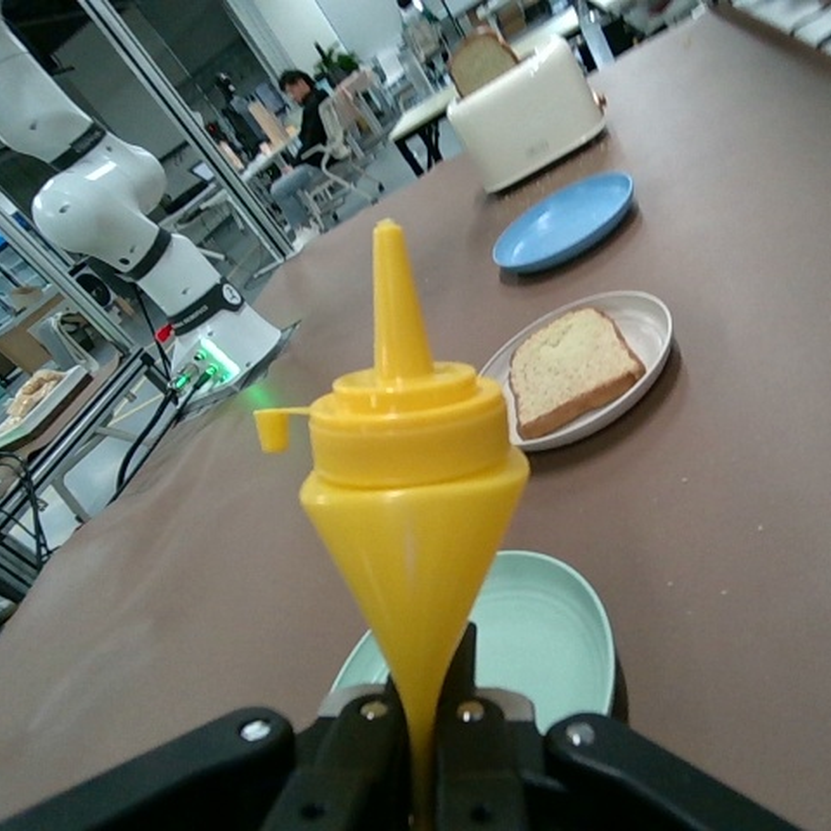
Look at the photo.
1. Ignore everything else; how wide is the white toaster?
152 millimetres.
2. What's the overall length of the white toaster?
224 millimetres.
